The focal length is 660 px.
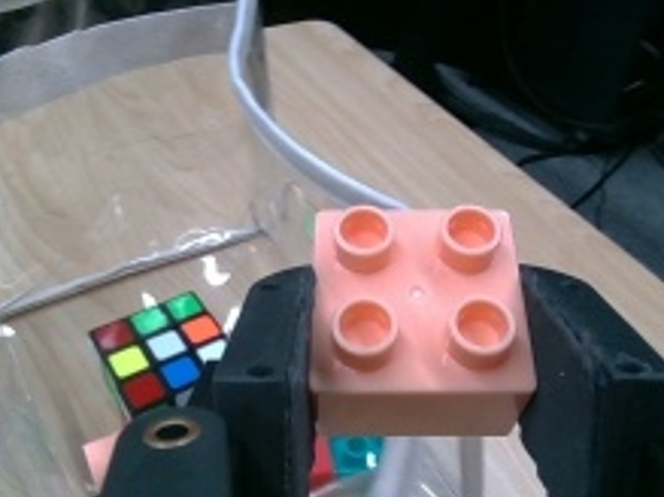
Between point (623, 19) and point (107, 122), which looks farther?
point (623, 19)

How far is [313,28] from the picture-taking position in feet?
2.360

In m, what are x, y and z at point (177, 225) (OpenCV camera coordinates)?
(-0.108, -0.016, 0.470)

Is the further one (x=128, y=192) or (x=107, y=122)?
(x=107, y=122)

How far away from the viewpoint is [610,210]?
5.248 ft

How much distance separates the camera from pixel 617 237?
5.012 feet

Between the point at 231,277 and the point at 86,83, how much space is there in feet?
0.504

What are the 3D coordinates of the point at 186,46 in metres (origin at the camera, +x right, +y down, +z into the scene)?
(-0.075, -0.105, 0.350)

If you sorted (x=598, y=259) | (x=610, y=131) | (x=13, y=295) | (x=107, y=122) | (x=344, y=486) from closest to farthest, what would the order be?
(x=344, y=486)
(x=13, y=295)
(x=598, y=259)
(x=107, y=122)
(x=610, y=131)

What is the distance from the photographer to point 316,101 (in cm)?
61.0

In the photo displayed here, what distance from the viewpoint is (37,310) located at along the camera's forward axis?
0.402 m

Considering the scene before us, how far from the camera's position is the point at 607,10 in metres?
1.507

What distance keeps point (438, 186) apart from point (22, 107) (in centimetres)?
31.7

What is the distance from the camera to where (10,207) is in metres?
0.473

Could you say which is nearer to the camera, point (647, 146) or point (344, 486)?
point (344, 486)

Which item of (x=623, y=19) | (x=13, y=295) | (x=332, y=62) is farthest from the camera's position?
(x=623, y=19)

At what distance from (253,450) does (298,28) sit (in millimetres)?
697

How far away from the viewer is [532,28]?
162.1 cm

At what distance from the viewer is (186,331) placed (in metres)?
0.324

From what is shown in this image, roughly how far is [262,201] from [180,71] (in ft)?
0.711

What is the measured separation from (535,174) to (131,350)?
153.1cm

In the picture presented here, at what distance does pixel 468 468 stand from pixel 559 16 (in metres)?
1.508

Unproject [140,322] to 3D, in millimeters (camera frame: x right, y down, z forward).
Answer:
(-93, 37, 327)
